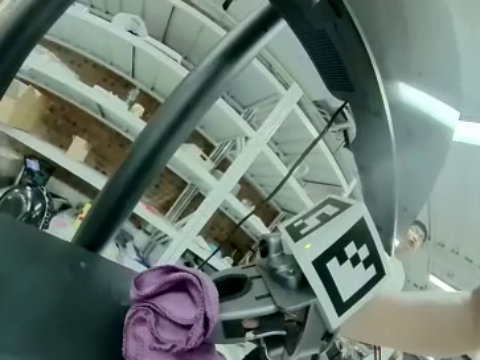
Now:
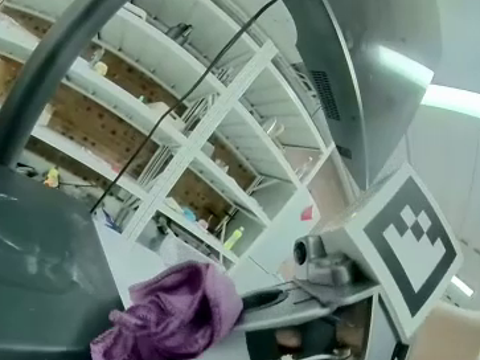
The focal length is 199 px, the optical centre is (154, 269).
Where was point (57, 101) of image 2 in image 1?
[92, 137]
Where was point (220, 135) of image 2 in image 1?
[246, 175]
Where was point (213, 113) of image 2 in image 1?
[243, 157]
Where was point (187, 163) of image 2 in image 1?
[217, 205]
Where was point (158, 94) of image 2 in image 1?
[188, 135]
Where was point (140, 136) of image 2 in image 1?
[170, 174]
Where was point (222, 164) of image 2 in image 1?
[249, 204]
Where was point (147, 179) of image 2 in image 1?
[175, 215]
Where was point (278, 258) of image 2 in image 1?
hidden
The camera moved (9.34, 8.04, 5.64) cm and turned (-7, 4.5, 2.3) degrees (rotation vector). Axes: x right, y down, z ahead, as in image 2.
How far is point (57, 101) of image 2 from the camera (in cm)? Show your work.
In image 1: (92, 137)
Lens distortion: too large to triangulate
Estimated depth ≈ 128.3 cm
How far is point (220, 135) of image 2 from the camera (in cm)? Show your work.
In image 1: (246, 175)
Lens distortion: too large to triangulate
Estimated depth ≈ 163.7 cm
